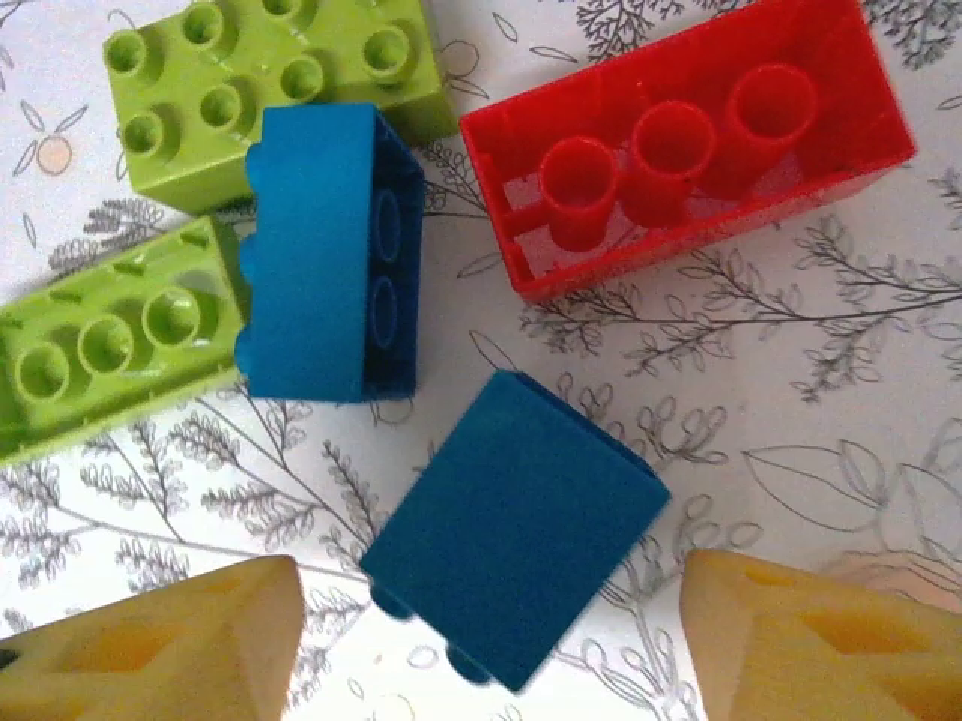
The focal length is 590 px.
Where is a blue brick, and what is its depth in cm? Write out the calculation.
Position in the image: (511, 547)
Endpoints: (422, 472), (593, 597)
Apparent span = √((593 − 422)² + (597 − 472)²) = 212 px
True span ≈ 3.1 cm
Distance from the camera = focal length × true span ÷ apparent span = 590 × 3.1 ÷ 212 = 8.6 cm
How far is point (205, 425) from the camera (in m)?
0.129
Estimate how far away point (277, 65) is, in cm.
10.7
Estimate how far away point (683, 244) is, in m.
0.099
